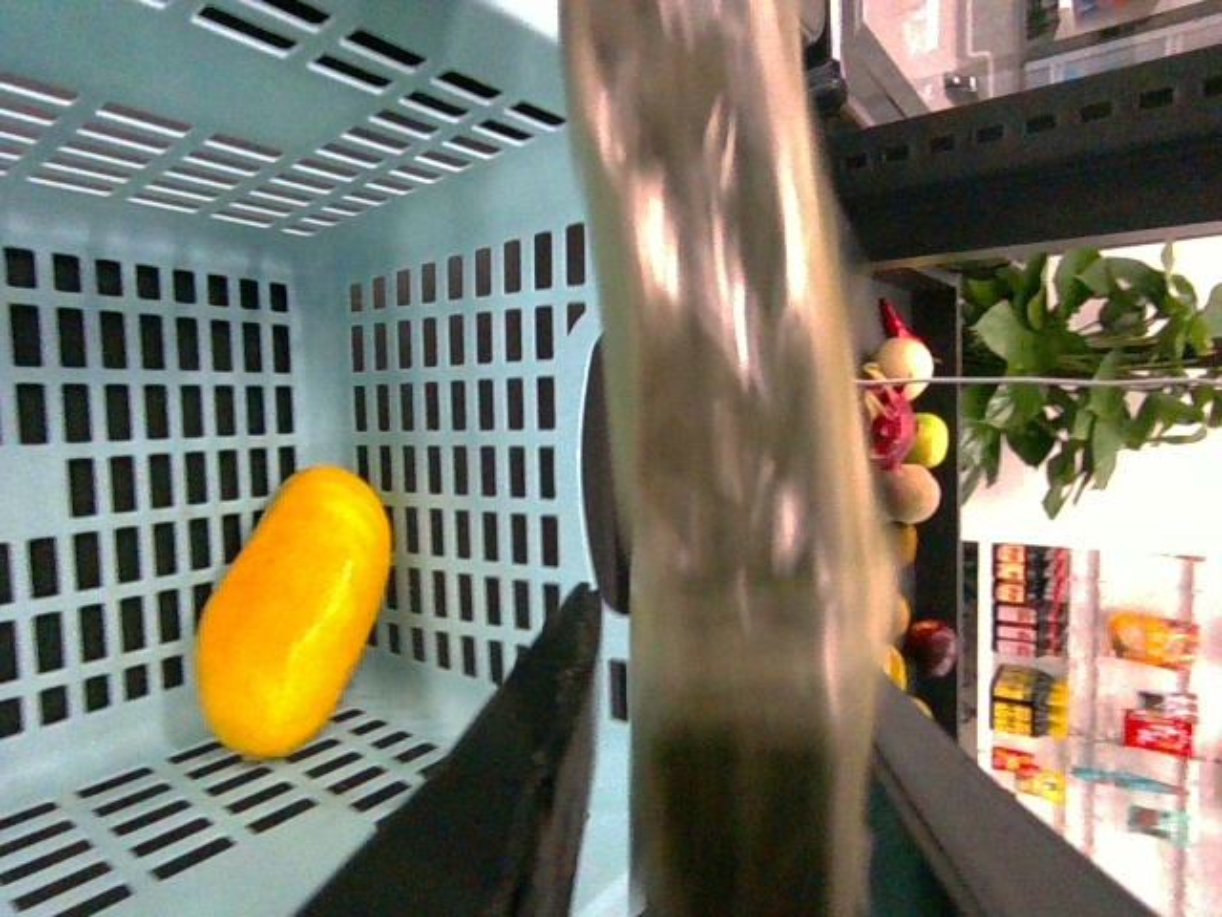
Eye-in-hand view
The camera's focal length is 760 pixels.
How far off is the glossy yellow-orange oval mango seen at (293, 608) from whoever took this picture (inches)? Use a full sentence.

The distance between the lens and the glossy yellow-orange oval mango seen at (293, 608) is 11.5 in.

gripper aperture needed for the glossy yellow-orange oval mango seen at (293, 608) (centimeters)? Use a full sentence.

The glossy yellow-orange oval mango seen at (293, 608) has a width of 6.0 cm.

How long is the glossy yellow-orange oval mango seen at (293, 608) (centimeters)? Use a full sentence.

Judging from the image, the glossy yellow-orange oval mango seen at (293, 608) is about 11.3 cm long.

